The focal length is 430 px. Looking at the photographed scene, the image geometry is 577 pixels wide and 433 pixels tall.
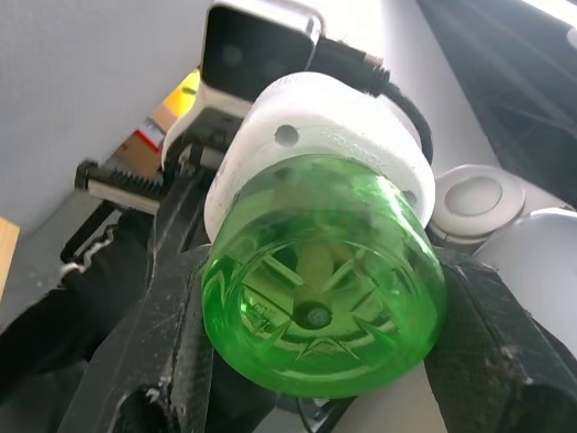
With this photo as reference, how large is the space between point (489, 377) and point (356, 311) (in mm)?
23

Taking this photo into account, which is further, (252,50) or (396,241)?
(252,50)

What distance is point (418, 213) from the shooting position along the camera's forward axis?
0.110 metres

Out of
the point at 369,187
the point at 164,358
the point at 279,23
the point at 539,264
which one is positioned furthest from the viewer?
the point at 539,264

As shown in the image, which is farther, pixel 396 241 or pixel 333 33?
pixel 333 33

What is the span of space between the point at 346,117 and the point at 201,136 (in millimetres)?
95

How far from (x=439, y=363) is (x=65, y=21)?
0.733 m

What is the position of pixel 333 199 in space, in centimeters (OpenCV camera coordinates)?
(0.7, -0.3, 7.3)

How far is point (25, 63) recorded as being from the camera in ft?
2.106

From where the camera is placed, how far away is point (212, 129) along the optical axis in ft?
0.590

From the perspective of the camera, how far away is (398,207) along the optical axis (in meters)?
0.079

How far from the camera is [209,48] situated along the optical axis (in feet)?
0.530

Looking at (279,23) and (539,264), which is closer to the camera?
(279,23)

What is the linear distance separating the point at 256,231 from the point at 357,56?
119 millimetres

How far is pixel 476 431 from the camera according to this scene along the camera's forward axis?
0.223 feet

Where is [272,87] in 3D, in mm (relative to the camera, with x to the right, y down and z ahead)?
(-5, -36, 120)

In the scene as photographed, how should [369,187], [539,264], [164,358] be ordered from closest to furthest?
[164,358] → [369,187] → [539,264]

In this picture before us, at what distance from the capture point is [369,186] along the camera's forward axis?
0.272 ft

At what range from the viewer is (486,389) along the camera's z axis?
0.066m

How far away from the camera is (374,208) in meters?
0.072

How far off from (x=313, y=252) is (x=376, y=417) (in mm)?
224

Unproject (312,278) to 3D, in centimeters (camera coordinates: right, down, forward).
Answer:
(0.4, 1.0, 7.4)

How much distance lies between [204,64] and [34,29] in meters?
0.607
